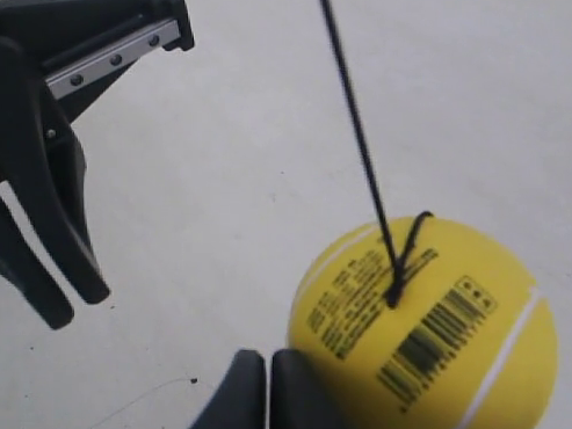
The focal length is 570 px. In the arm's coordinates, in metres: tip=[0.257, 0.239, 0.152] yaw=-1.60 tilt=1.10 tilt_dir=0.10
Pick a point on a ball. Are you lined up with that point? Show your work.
Ball: pixel (433, 354)
Going straight down, the gripper lands: below the image
Error right in the image ≈ 0.032 m
Error up in the image ≈ -0.003 m
Image right, in the arm's axes = (cos(yaw), sin(yaw)) = (cos(-1.60), sin(-1.60)) = (-0.029, -1.000)
Image up, in the arm's axes = (-sin(yaw), cos(yaw)) = (1.000, -0.029)
Move = error right · image right + error up · image up = 0.032 · (-0.029, -1.000) + (-0.003) · (1.000, -0.029) = (-0.004, -0.032) m
New position = tip + move = (0.257, 0.239) + (-0.004, -0.032) = (0.253, 0.207) m
Length of the move = √((-0.004)² + (-0.032)²) = 0.032 m
Lined up (within 0.02 m)? 0.032 ≥ 0.02, so no
